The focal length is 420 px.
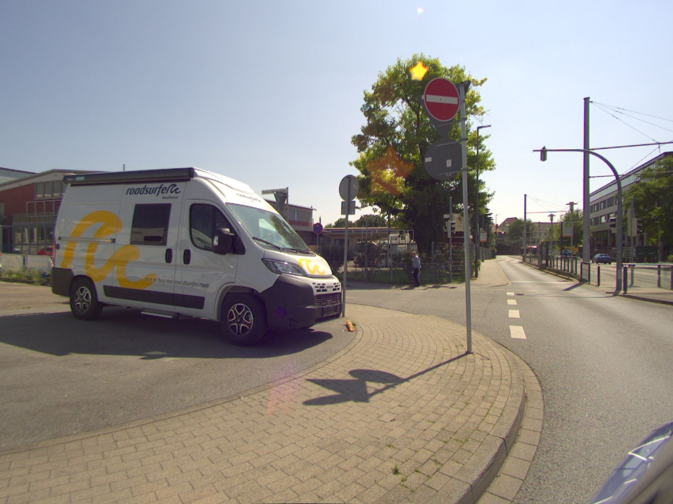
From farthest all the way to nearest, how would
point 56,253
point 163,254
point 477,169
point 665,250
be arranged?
point 665,250, point 477,169, point 56,253, point 163,254

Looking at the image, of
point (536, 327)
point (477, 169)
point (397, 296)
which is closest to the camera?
point (536, 327)

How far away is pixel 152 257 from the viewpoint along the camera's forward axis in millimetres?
6520

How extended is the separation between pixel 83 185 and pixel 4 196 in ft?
154

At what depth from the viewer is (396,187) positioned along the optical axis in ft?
99.5

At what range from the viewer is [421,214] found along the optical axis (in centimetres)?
2795

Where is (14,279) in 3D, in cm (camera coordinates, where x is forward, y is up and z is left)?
(1592, -107, 1295)

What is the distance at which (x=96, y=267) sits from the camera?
702cm

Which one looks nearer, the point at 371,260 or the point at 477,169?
the point at 371,260

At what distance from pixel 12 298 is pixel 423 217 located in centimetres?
2491

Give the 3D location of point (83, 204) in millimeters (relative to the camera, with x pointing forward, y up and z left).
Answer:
(7319, 839, 4630)

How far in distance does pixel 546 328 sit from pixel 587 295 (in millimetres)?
9025

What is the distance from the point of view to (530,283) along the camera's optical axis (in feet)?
73.3

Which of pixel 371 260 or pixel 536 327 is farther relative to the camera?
pixel 371 260

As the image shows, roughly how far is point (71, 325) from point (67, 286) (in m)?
1.09

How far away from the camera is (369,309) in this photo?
11367 mm

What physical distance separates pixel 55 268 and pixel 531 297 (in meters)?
14.4

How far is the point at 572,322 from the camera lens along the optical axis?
9.75 meters

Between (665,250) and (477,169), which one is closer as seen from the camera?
(477,169)

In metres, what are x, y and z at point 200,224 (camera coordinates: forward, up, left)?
(6.57, 0.43, 2.20)

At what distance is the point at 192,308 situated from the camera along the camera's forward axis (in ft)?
20.3

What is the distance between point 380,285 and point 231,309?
49.4ft

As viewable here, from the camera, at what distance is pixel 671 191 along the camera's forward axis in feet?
151
